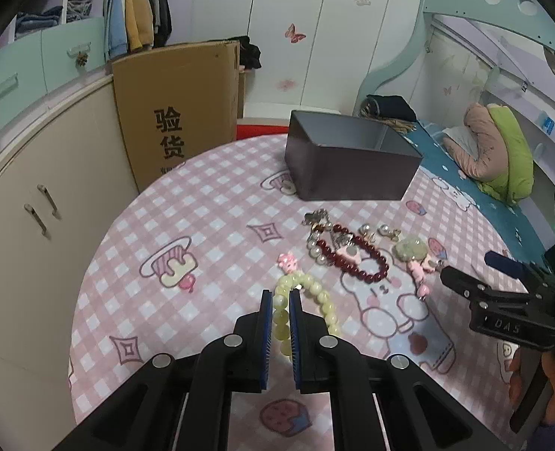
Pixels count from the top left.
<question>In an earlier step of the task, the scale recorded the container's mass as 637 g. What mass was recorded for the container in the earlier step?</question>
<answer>637 g</answer>
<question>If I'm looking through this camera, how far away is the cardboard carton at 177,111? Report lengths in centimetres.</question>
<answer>71.2 cm, roughly.</answer>
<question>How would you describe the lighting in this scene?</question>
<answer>The scene is brightly lit, with strong light coming from the window in the background.</answer>
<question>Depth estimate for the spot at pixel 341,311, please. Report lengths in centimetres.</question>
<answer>16.6 cm, roughly.</answer>
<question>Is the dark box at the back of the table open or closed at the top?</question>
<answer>The dark box is open at the top.</answer>
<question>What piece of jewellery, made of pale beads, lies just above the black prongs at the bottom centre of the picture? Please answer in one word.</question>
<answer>Necklace</answer>
